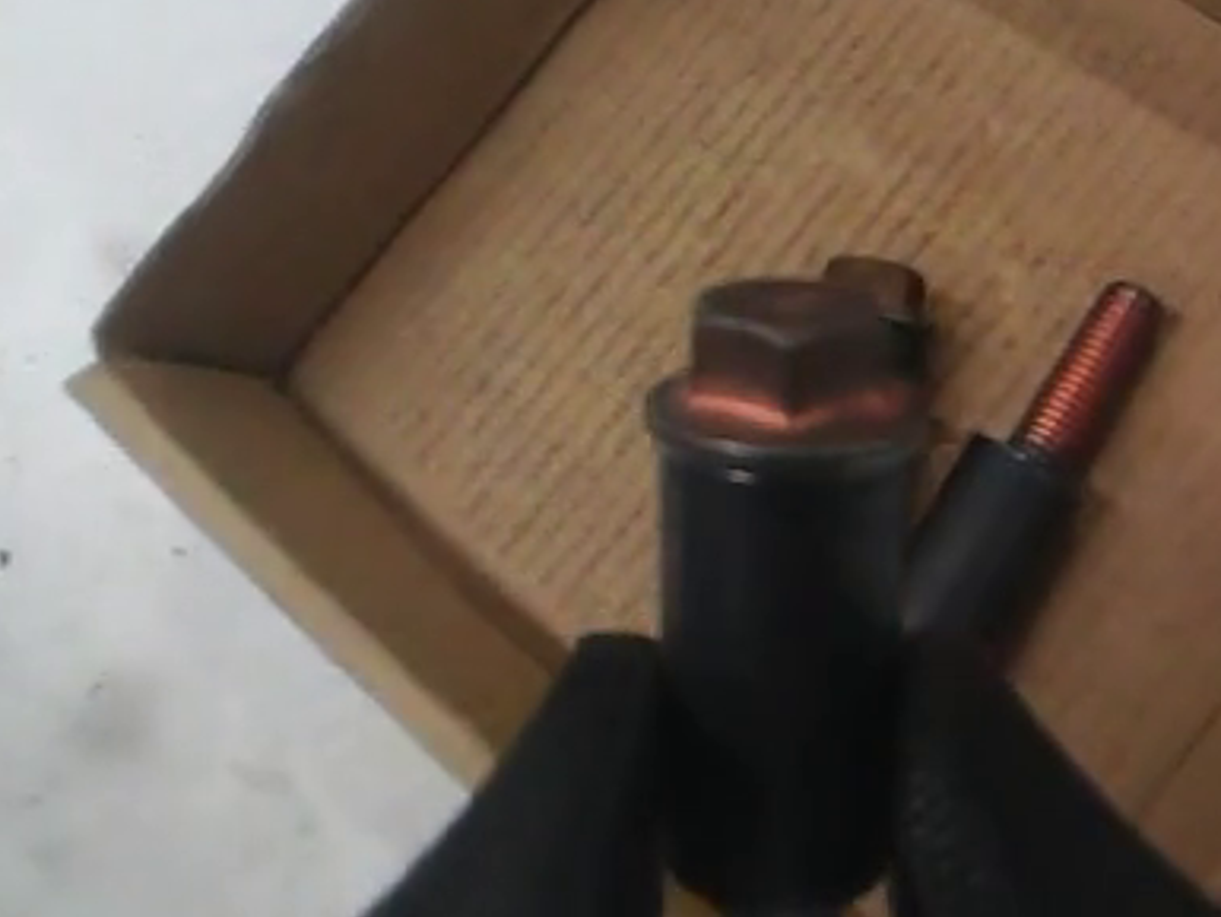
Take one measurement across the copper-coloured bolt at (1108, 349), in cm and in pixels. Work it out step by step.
Actual size ≈ 2.8 cm
Endpoints: (1047, 456), (1142, 291)
Apparent size = √((1142 − 1047)² + (456 − 291)²) = 190 px
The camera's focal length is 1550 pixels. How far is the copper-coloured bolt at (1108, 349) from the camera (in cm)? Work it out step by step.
Depth = focal length × actual size ÷ apparent size = 1550 × 2.8 ÷ 190 = 22.8 cm
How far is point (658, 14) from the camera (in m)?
0.257
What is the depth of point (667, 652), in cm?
11.0
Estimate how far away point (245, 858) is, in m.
0.232
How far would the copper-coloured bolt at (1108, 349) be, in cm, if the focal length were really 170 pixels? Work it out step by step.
Depth = focal length × actual size ÷ apparent size = 170 × 2.8 ÷ 190 = 2.5 cm
